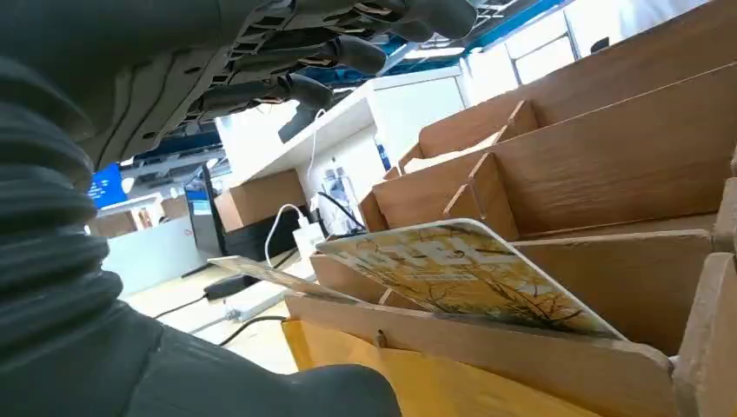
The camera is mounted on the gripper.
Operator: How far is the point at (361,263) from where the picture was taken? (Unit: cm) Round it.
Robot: About 10cm
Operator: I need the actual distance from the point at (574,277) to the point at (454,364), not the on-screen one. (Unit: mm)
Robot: About 45mm
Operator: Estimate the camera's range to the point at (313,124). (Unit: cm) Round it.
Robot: About 72cm
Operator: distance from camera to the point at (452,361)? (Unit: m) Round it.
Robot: About 0.12m
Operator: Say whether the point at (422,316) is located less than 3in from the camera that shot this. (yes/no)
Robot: No
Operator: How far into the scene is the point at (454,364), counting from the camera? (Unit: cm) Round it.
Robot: About 12cm
